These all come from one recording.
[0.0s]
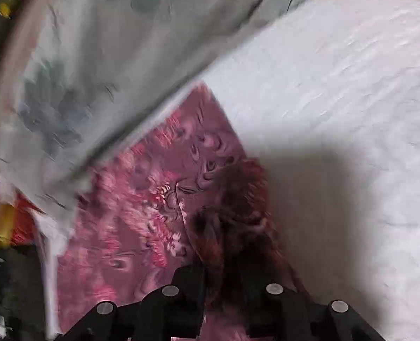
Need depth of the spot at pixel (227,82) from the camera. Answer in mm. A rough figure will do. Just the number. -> 194
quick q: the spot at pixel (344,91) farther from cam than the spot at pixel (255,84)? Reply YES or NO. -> NO
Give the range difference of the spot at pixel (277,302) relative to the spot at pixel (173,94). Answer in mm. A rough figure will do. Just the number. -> -191
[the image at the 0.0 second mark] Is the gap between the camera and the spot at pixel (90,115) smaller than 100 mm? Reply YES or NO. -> NO
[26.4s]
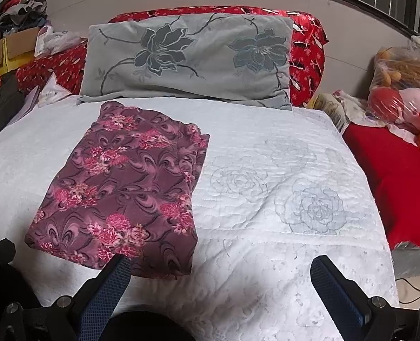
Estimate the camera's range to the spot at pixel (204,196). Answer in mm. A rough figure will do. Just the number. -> 285
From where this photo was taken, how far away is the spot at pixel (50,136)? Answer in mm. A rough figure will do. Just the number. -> 410
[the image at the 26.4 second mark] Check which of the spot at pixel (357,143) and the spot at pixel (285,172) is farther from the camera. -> spot at pixel (357,143)
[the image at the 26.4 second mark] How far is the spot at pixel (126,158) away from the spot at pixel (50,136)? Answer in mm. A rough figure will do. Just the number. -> 313
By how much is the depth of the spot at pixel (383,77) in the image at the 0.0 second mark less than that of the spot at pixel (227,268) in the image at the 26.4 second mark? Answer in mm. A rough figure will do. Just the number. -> 118
